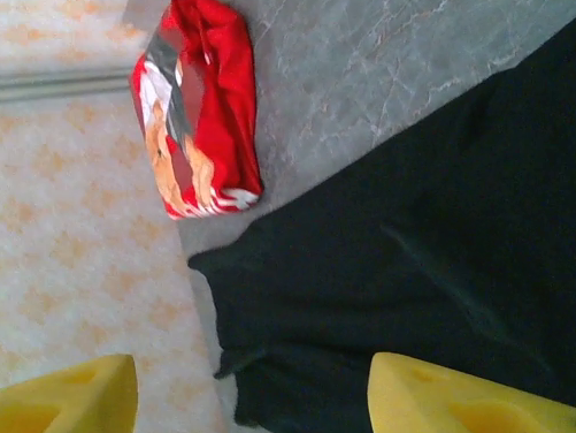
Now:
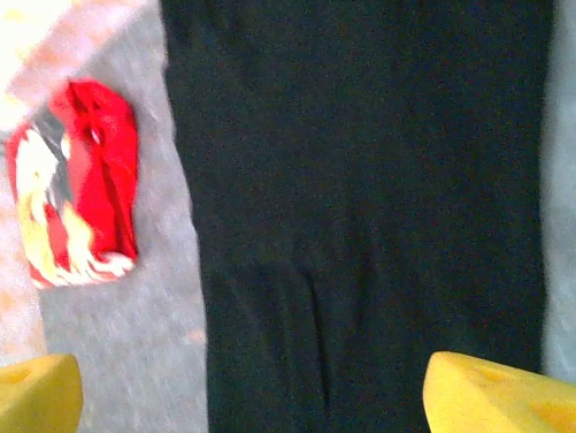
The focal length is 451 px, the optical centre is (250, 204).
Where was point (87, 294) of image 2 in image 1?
[217, 226]
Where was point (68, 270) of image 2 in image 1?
[195, 204]
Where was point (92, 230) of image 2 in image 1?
[213, 164]
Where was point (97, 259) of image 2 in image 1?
[219, 195]
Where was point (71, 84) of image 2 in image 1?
[177, 3]
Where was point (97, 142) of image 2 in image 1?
[209, 65]
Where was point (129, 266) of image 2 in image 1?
[253, 199]
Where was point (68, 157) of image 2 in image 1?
[181, 86]
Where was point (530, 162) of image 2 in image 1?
out of view
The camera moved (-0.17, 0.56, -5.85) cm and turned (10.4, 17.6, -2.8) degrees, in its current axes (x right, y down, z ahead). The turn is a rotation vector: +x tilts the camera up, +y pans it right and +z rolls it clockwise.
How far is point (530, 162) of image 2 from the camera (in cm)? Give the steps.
Same point in image 1: out of view, so can't triangulate
Depth by eye ≈ 20.3 cm
